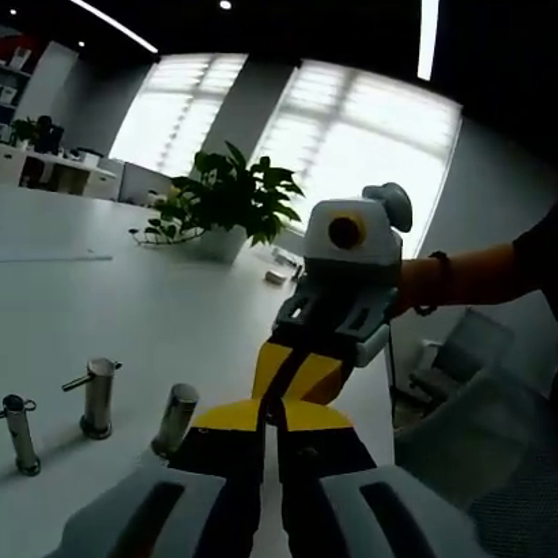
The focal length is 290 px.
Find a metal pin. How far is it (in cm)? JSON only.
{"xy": [94, 423], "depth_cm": 15.9}
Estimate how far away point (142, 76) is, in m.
3.580
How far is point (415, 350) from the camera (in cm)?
220.2
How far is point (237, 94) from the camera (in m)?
2.832
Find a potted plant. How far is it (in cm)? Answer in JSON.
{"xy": [230, 203], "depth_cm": 81.7}
